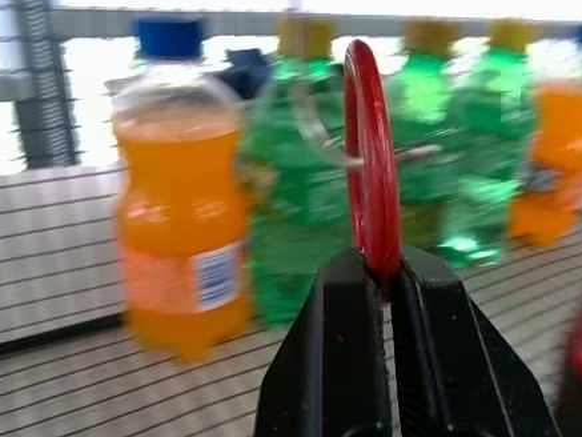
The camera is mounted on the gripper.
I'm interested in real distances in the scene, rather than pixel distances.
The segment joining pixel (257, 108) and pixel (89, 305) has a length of 15 centimeters.
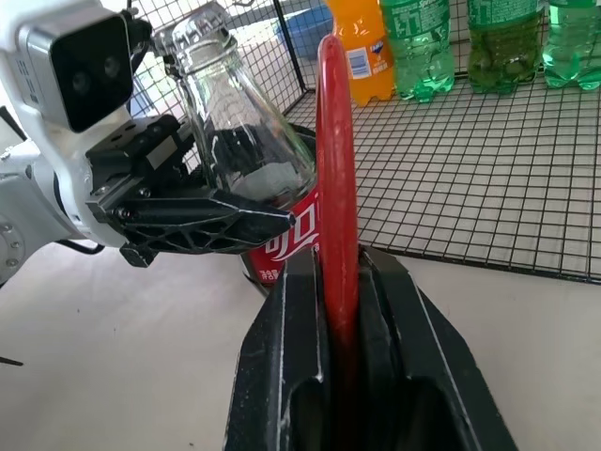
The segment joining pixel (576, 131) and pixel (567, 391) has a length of 21 centimeters.
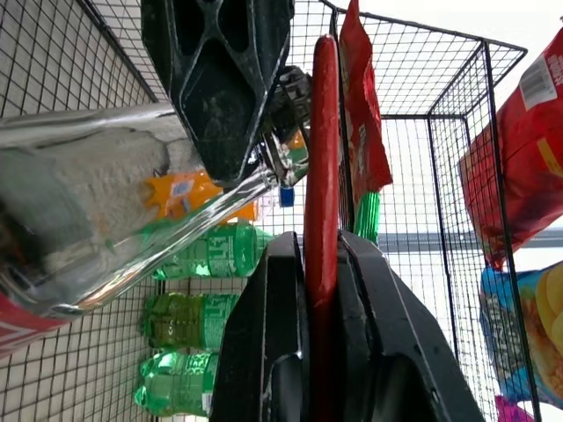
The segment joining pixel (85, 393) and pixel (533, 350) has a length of 37 centimeters.
